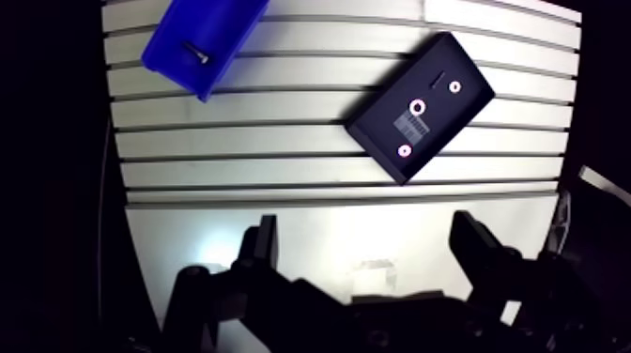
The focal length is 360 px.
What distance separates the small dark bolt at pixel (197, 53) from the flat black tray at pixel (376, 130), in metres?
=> approximately 0.277 metres
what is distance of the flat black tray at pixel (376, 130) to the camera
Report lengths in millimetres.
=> approximately 519 millimetres
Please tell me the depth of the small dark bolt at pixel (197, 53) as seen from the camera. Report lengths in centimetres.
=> approximately 45.5 centimetres
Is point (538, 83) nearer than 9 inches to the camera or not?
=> no
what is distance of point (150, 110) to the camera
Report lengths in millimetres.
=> approximately 496 millimetres
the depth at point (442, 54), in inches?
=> approximately 18.8 inches
